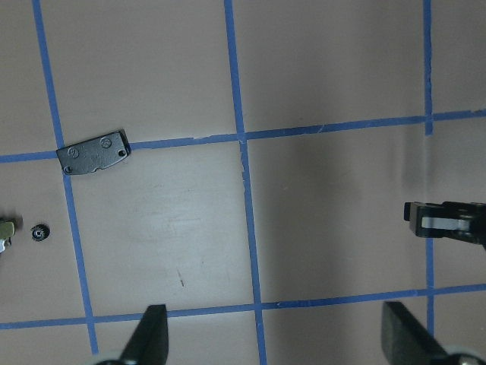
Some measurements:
the small black bearing gear left-right offset: 29.0 cm to the left.
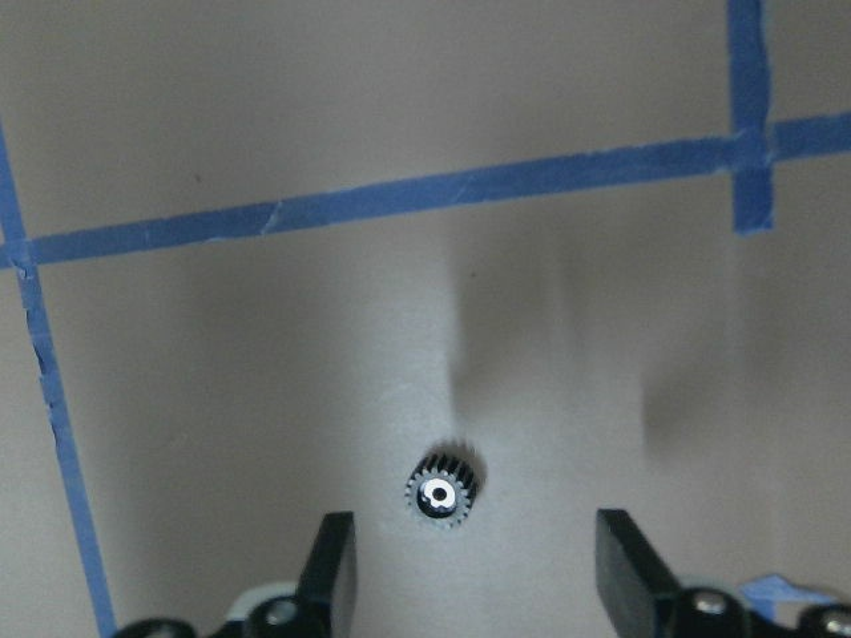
the gear left-right offset: 0.7 cm to the left.
